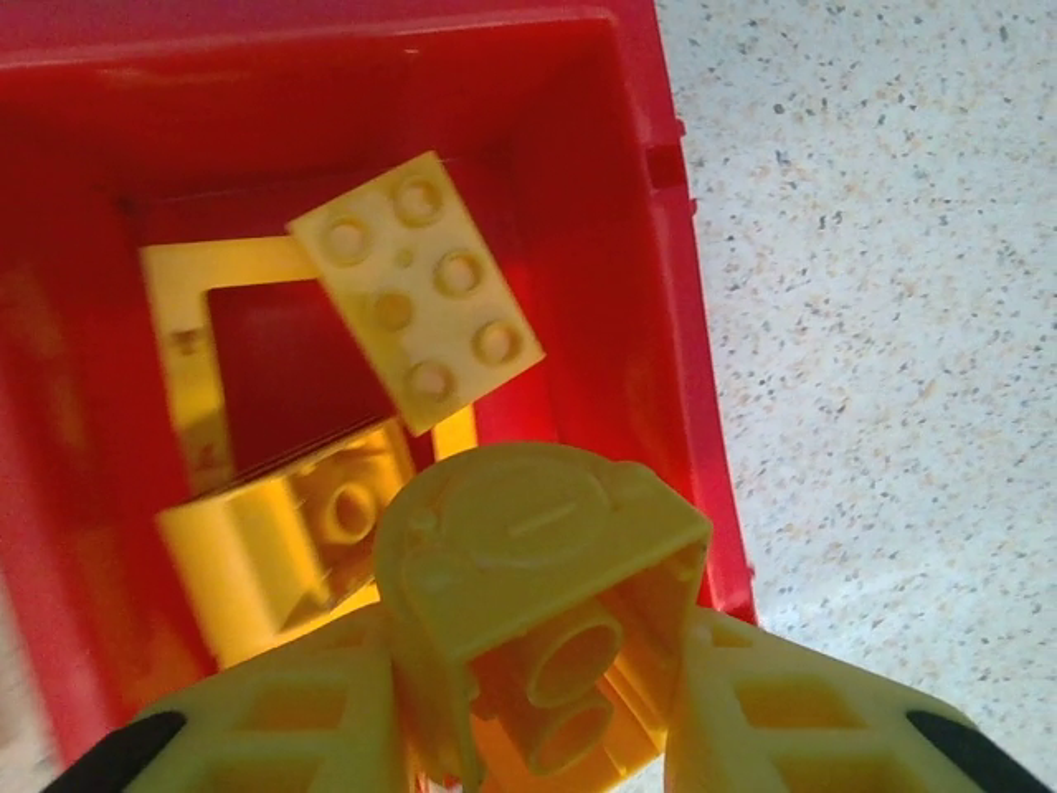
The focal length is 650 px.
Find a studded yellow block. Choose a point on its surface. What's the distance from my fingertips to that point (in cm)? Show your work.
Where the fingertips would meet: at (540, 643), depth: about 9.3 cm
Studded yellow block: at (413, 280), depth: about 12.8 cm
Ahead = object depth - fingertip depth = 12.8 - 9.3 = 3.5 cm
Right of the fingertips: about -2.5 cm
Down from the fingertips: about -5.9 cm
Distance = sqrt(ahead^2 + right^2 + down^2) = sqrt(3.5^2 + (-2.5)^2 + (-5.9)^2) = 7.3 cm
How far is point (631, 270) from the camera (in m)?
0.125
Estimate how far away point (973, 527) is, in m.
0.247
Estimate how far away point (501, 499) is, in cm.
7.9
